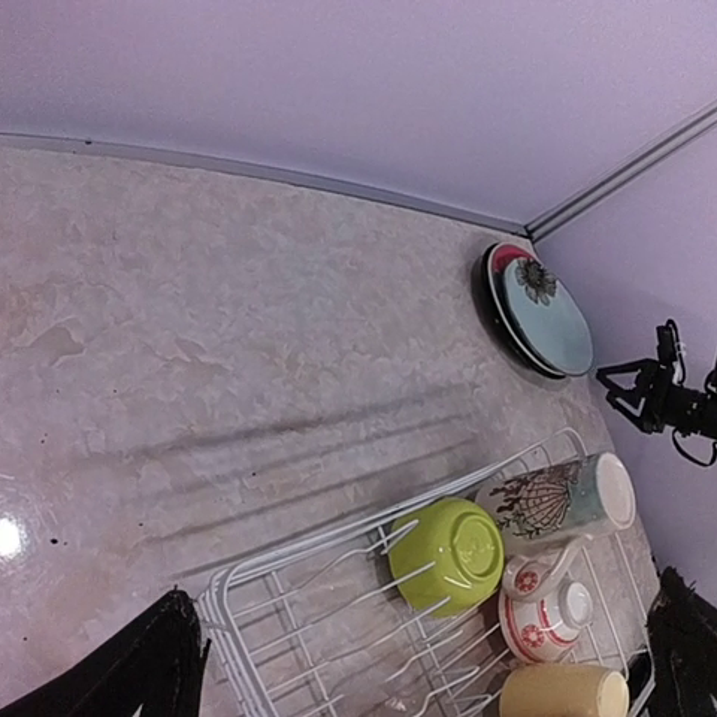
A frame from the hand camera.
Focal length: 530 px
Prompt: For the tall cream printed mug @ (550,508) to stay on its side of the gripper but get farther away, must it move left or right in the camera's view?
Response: Right

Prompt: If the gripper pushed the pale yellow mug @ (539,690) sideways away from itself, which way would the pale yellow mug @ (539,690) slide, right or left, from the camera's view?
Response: Right

